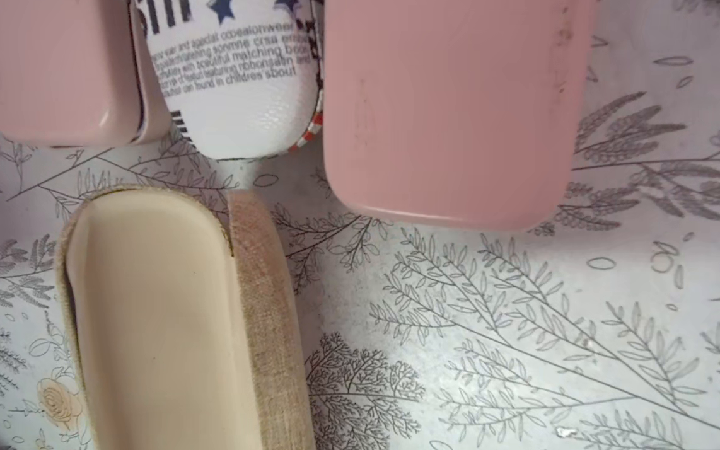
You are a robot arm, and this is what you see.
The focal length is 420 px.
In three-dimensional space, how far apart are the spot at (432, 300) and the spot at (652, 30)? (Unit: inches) 4 inches
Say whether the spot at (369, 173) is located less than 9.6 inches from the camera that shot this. Yes
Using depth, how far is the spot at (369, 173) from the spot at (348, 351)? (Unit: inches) 3 inches
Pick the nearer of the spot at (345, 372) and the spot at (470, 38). The spot at (470, 38)
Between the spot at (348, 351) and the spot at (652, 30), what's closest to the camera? The spot at (652, 30)
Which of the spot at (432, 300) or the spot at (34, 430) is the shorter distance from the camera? The spot at (432, 300)
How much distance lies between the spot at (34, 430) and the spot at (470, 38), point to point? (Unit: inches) 10 inches
